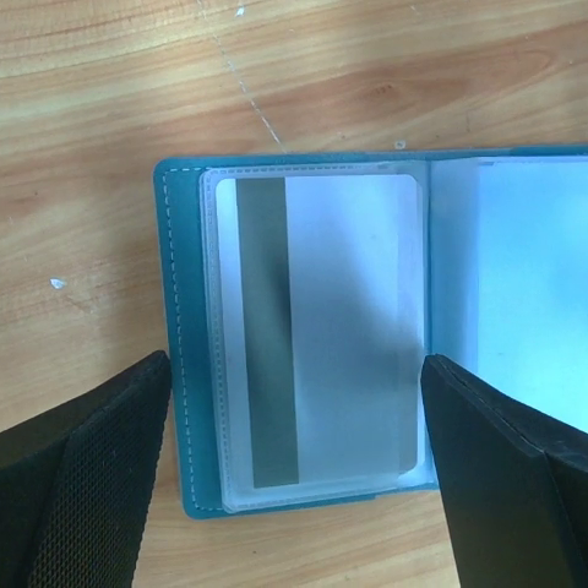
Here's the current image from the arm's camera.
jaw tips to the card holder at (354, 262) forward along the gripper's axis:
0.7 inches
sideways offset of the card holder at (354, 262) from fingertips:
Right by 0.5 inches
